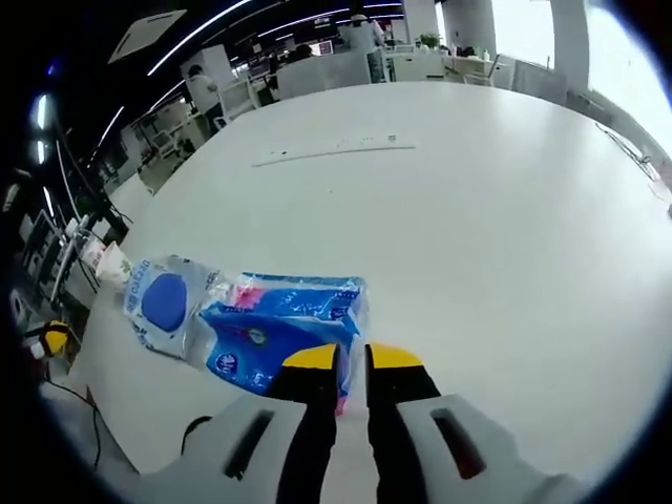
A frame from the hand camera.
**Estimate depth: the flat blue rounded disc at (164, 301).**
213 millimetres

**i need the depth for the surface at (402, 120)**
410 millimetres

**Next: the surface at (448, 332) or the surface at (358, 78), which is closer to the camera?**
the surface at (448, 332)

**Tell me: the surface at (250, 351) or the surface at (231, 106), which is nearer the camera?**
the surface at (250, 351)

**So how far is the blue pack at (276, 332) from the surface at (231, 106)?**
2940 millimetres

**What's nearer the camera in this picture, the blue pack at (276, 332) or the surface at (323, 355)?**
the surface at (323, 355)

**In this photo, does the surface at (272, 161) lie less than 970 millimetres from the point the shot was taken from?**
yes

